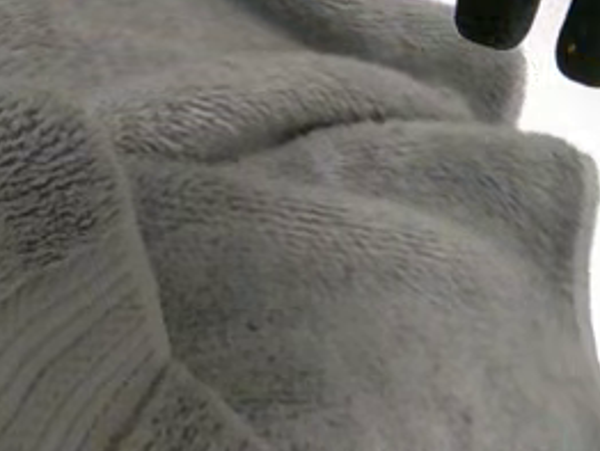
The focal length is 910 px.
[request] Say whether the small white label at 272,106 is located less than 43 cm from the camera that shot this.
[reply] Not visible.
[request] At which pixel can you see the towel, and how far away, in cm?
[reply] 259,319, 24 cm
